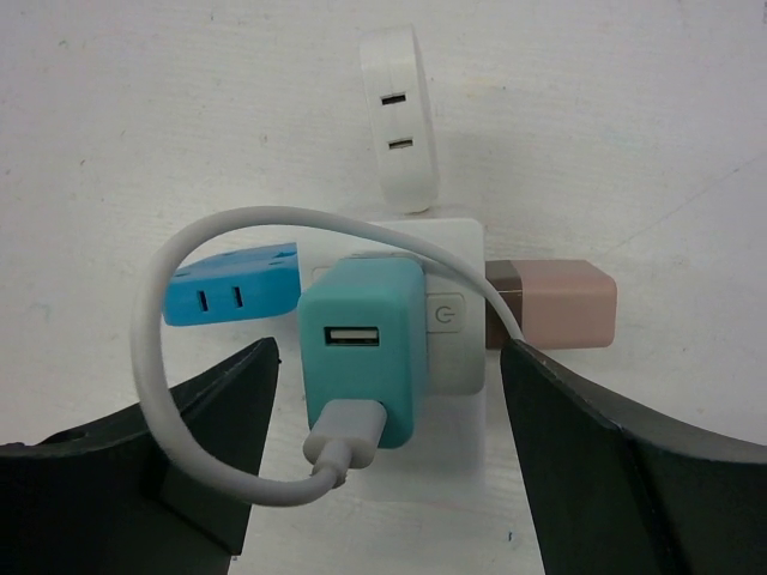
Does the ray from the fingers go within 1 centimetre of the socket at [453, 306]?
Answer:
No.
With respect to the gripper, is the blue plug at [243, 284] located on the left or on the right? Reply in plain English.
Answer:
For the blue plug at [243, 284], it's left.
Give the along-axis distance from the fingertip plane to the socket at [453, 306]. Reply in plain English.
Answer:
Still 0.9 centimetres.
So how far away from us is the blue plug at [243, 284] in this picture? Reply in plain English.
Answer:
That's 15.7 centimetres.
